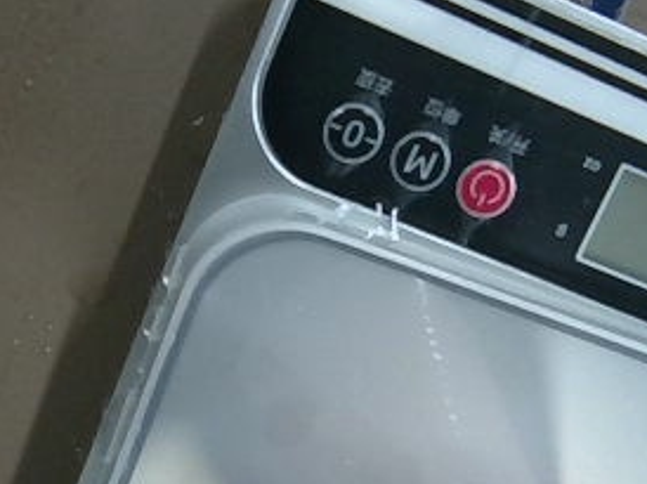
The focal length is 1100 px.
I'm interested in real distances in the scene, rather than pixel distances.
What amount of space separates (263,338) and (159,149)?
0.160ft

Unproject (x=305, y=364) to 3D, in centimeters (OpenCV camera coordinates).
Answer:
(-0.3, 2.4, 21.3)

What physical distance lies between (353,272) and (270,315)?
1.8 cm

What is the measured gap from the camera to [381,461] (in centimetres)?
22.0

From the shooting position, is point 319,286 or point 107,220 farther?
point 107,220

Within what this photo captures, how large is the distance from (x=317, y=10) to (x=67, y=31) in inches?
2.07

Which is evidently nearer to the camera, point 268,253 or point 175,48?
point 268,253

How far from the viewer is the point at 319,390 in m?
0.215

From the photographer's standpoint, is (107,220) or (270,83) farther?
(107,220)

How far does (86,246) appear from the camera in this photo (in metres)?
0.233

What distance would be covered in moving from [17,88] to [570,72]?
0.364ft

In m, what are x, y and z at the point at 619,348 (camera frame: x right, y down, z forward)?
(0.059, 0.021, 0.221)

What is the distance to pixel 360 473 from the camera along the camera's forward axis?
0.722ft

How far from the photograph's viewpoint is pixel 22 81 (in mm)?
224

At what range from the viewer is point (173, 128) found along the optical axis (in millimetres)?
230

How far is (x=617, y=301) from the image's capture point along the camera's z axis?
0.231 meters

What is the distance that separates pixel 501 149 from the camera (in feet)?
0.724

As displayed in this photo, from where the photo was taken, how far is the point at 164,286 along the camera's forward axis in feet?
0.699

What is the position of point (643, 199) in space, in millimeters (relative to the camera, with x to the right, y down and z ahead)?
(65, -8, 227)

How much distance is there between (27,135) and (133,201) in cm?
2.6

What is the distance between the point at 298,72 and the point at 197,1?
0.030m
